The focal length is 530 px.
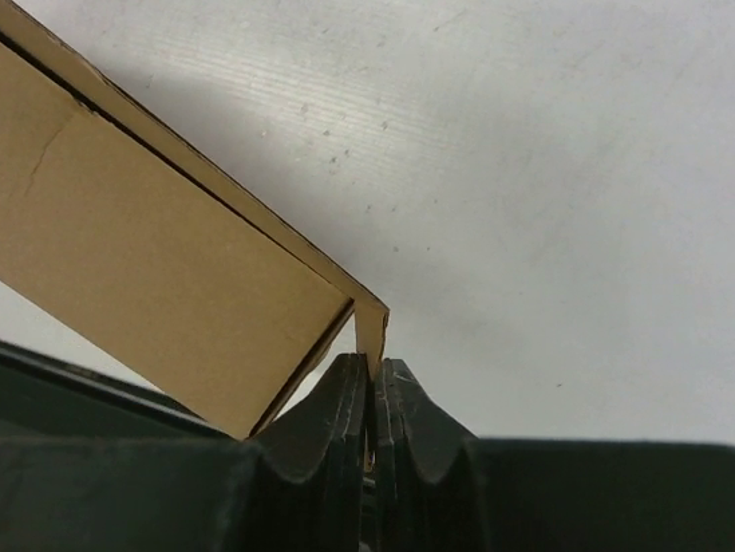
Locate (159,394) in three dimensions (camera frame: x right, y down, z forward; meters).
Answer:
(-0.146, 0.083, 0.373)

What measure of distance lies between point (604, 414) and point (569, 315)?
7.4cm

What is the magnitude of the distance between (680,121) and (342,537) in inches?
13.49

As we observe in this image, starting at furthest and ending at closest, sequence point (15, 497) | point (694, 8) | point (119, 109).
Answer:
point (694, 8) > point (119, 109) > point (15, 497)

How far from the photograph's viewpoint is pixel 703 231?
0.334 meters

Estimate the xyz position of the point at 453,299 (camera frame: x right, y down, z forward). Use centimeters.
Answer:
(5.7, 1.5, 35.0)

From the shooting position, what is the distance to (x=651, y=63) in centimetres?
31.9

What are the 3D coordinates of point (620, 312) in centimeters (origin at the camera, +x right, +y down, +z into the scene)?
(16.7, 2.4, 34.6)

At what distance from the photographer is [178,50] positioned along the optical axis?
1.093ft

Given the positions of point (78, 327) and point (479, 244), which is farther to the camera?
point (479, 244)

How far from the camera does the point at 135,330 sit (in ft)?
0.545

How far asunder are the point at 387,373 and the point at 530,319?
0.259 metres

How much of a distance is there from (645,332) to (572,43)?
0.193 meters

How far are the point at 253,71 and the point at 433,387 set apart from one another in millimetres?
240

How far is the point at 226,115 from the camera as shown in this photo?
33.8 centimetres

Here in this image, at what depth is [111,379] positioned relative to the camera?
14.68 inches

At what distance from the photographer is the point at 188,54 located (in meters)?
0.333

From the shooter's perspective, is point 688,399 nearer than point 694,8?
No

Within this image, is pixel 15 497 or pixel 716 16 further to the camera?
pixel 716 16

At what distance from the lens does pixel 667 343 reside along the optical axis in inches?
13.69

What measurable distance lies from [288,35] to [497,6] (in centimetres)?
13.1

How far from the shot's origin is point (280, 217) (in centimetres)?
34.8

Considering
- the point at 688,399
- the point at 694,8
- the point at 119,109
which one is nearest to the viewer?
the point at 119,109
